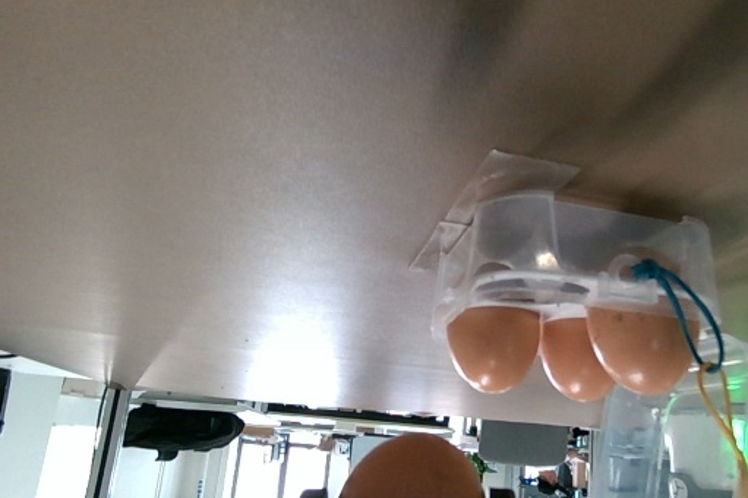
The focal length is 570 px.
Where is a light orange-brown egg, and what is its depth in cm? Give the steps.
Location: (576, 369)
Edges: (553, 319), (590, 401)
Size in the image = sqrt((590 - 553)^2 + (401 - 319)^2) = 90 px
Physical size: about 4.2 cm
Distance from the camera = focal length * physical size / size in the image = 570 * 4.2 / 90 = 26.6 cm
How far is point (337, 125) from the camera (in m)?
0.169
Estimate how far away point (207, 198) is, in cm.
22.7
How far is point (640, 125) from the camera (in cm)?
15.7
